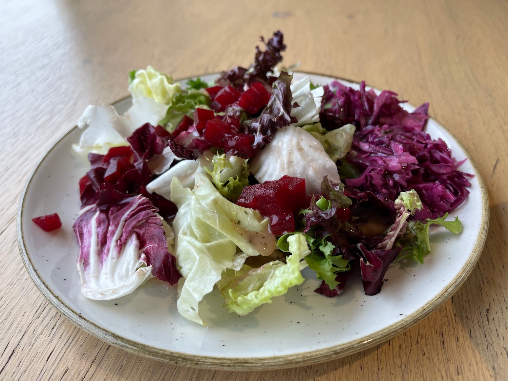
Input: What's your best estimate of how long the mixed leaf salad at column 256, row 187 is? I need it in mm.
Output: 232 mm
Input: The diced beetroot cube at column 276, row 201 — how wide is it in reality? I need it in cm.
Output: 3.8 cm
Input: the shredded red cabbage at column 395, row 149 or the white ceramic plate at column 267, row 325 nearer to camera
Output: the white ceramic plate
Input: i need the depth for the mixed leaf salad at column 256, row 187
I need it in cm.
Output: 30.2 cm
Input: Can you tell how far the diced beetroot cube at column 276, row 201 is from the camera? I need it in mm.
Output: 293 mm
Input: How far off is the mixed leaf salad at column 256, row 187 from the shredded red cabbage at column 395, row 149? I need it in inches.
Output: 3.8 in
